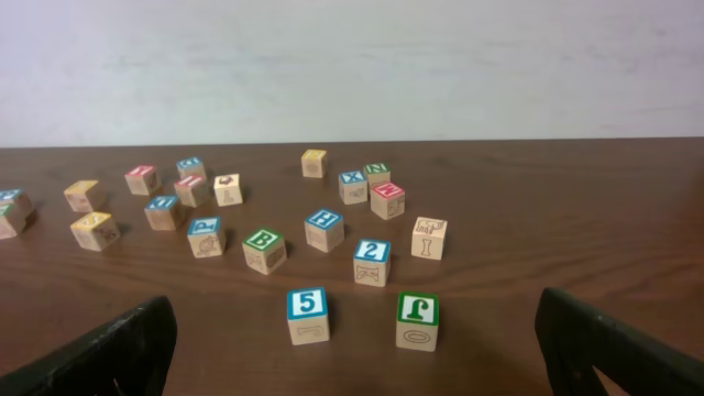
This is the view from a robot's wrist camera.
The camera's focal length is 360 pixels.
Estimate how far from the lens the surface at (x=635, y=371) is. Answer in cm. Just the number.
6.2
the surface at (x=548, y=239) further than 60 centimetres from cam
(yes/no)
No.
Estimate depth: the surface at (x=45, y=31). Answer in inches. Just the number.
22.0
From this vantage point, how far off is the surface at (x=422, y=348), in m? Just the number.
0.268
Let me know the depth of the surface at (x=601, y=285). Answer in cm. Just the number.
31.8
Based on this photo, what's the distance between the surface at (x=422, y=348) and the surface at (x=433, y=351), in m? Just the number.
0.009
